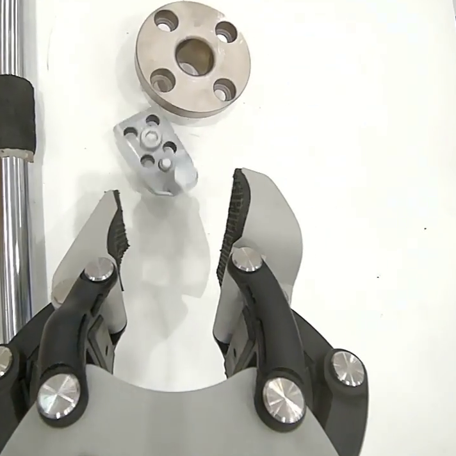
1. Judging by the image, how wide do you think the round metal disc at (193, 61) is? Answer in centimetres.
6 cm
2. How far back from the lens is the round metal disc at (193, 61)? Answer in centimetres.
15 cm
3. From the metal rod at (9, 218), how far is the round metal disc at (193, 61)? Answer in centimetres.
11 cm
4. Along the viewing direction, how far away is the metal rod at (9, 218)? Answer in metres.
0.13 m
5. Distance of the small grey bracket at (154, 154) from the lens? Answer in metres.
0.15 m
